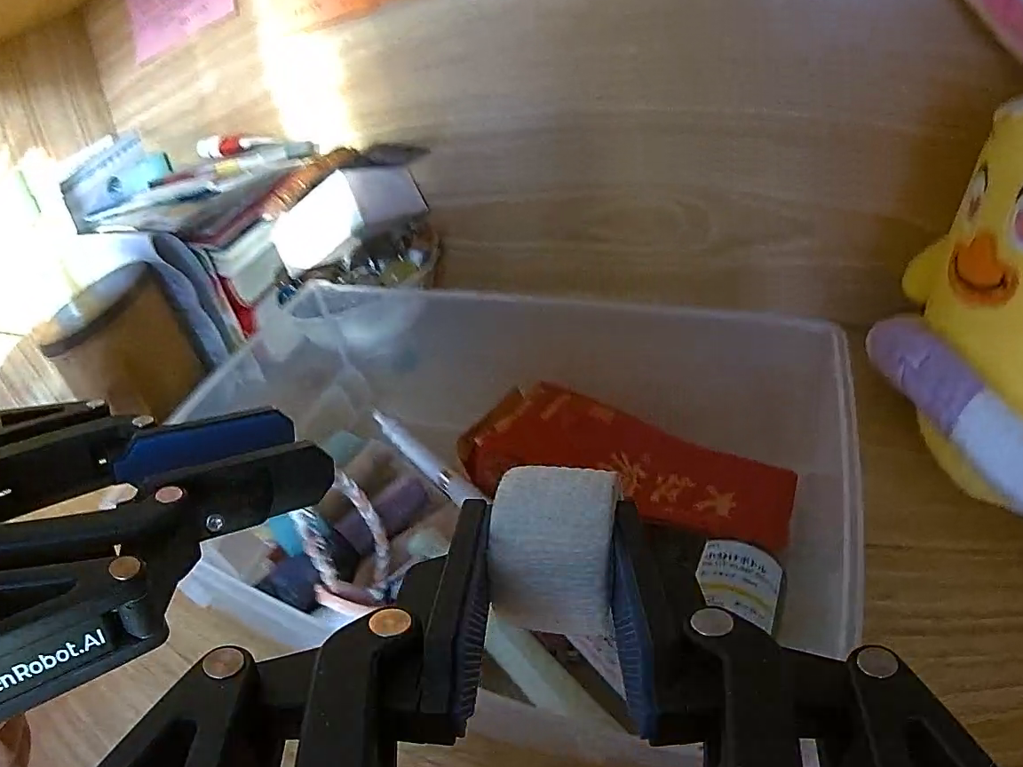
Is the white tape roll @ [551, 517] too wide for gripper fingers that max out at 0.01 m? -> yes
From the white tape roll @ [551, 517] to the white pen @ [398, 433]: what is the 3D move in camera-relative left/right, up/down and forward/back? -> left 0.065 m; up 0.005 m; forward 0.129 m
